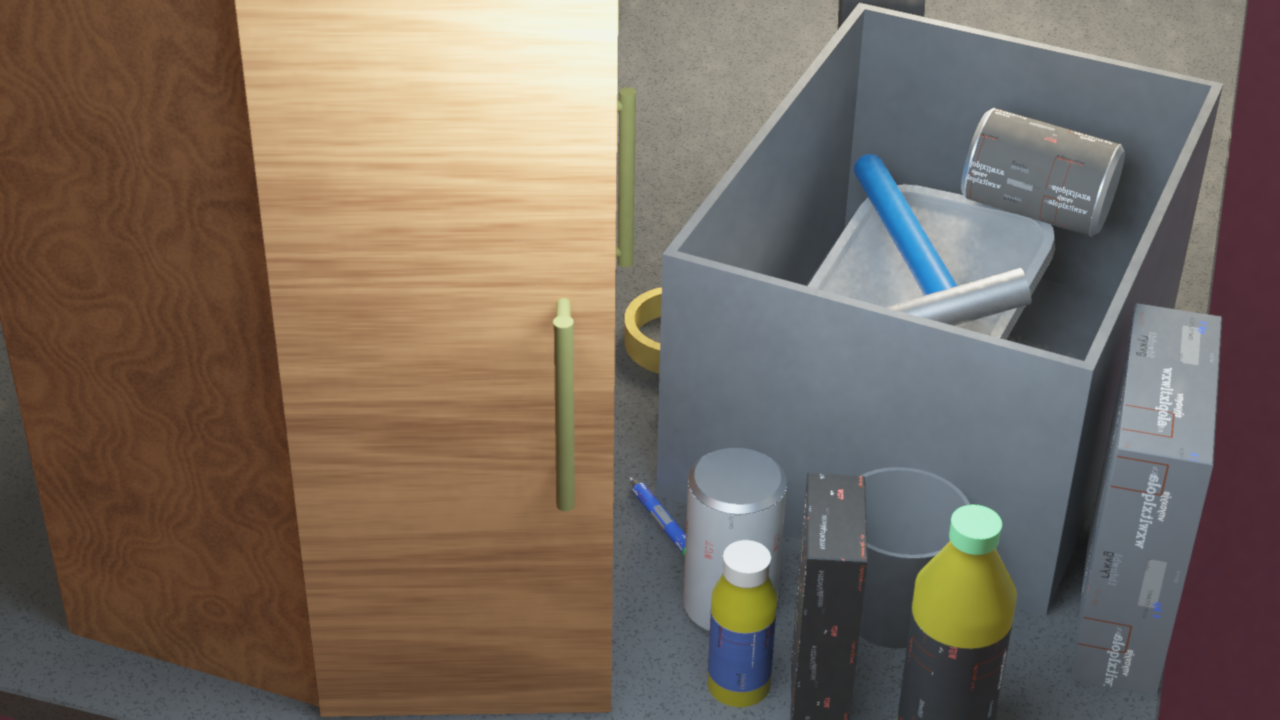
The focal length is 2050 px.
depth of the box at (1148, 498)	1.28m
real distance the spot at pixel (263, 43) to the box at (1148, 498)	0.62m
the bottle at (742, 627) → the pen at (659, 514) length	0.20m
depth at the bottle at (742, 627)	1.32m
